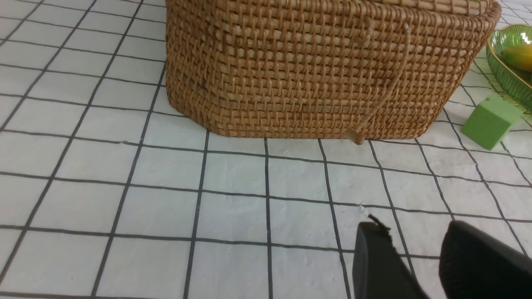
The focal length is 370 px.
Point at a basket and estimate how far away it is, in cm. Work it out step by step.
Position in the image: (315, 70)
Opposite edges: (165, 72), (466, 72)
Span in pixels = 466 - 165 = 301 px
Real span ≈ 24.9 cm
Distance from the camera = focal length · real span / span in pixels = 370 · 24.9 / 301 = 30.6 cm
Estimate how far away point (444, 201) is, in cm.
31.1
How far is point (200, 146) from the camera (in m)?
0.308
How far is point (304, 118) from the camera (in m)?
0.313
